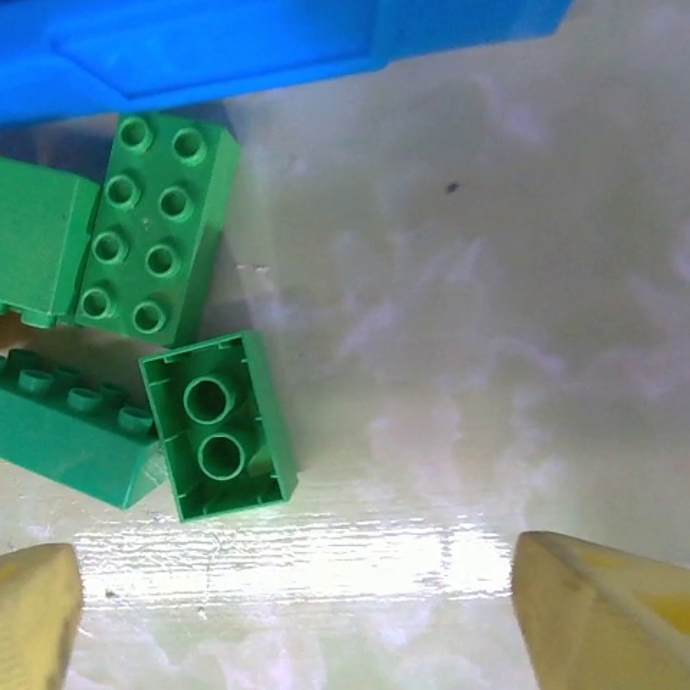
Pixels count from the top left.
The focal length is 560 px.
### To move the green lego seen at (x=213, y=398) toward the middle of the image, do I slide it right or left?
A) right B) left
A

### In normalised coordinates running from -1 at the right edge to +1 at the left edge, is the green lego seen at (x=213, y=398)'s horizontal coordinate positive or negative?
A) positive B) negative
A

